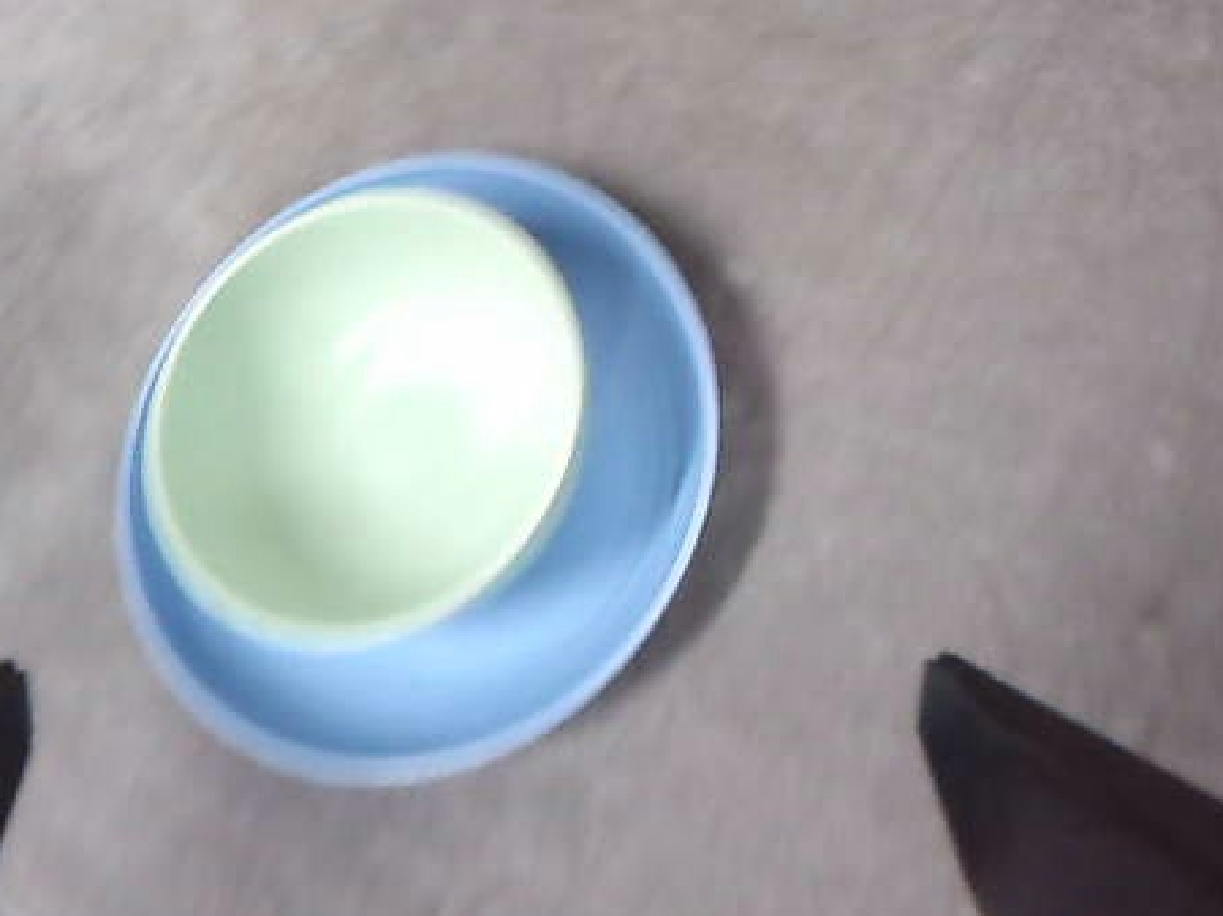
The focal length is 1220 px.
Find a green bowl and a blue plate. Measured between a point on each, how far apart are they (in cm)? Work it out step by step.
Green bowl: pixel (365, 414), depth ≈ 39.5 cm
Blue plate: pixel (444, 699), depth ≈ 35.7 cm
Offset in the image plane ≈ 8.7 cm
Depth offset = 39.5 − 35.7 = 3.8 cm
Distance = √(offset in the image plane² + depth offset²) = √(8.7² + 3.8²) = 9.5 cm
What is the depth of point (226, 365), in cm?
38.0
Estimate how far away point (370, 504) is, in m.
0.388
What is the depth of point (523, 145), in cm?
42.1
